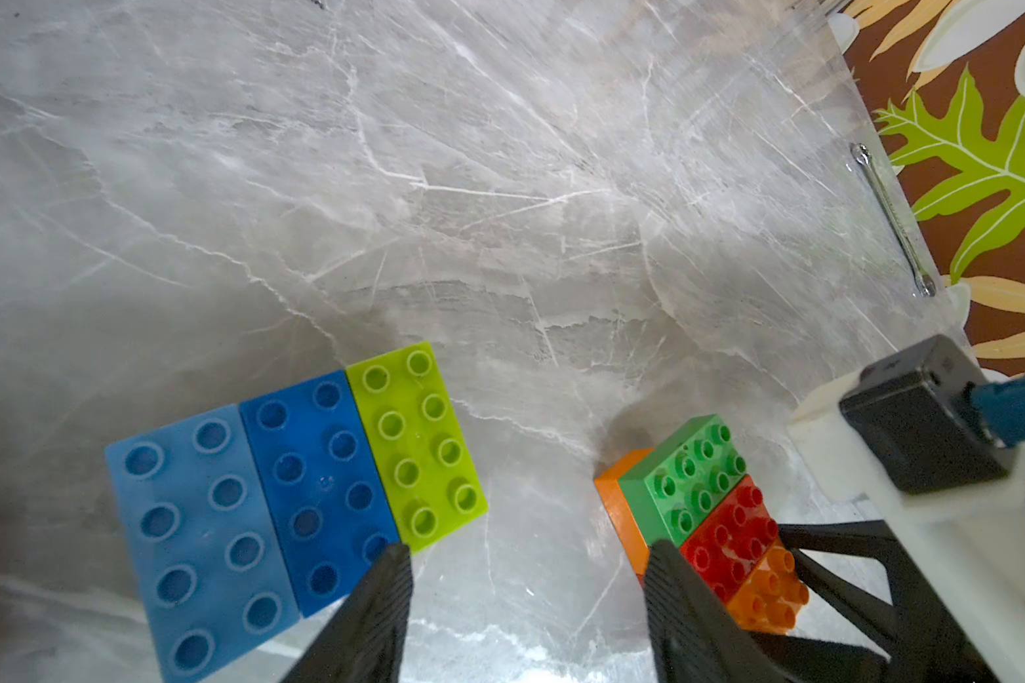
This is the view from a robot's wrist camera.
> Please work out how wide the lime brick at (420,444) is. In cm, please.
Maybe 3.1 centimeters.
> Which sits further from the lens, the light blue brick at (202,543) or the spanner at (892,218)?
I'd go with the spanner.
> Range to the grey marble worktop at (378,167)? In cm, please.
22.4 centimeters.
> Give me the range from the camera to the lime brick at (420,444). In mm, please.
157 millimeters.
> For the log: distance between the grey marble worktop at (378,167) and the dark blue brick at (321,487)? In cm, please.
I'd say 14.9 centimeters.
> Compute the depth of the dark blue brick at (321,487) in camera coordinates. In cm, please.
Depth: 13.7 centimeters.
